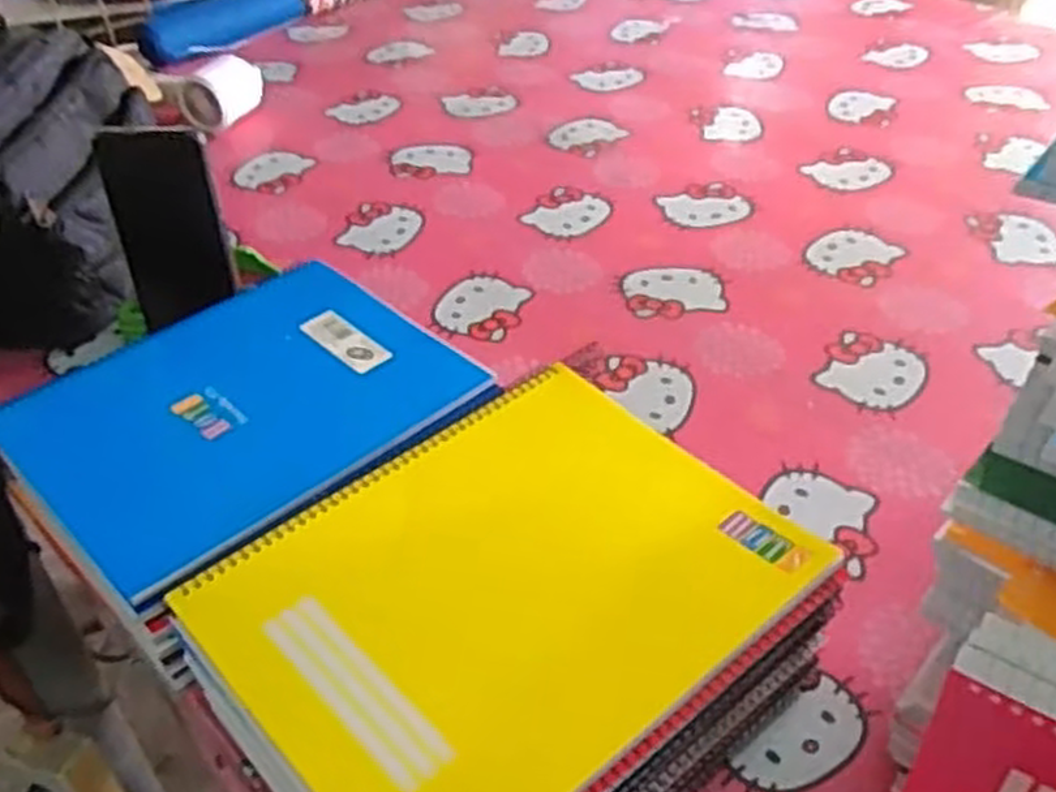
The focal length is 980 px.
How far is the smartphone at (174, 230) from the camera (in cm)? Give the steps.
Edges: (135, 127), (191, 317)
Physical size across the line of sight: about 13.9 cm
Size in the image = sqrt((191 - 135)^2 + (317 - 127)^2) = 198 px
Depth = focal length * physical size / size in the image = 980 * 13.9 / 198 = 68.8 cm
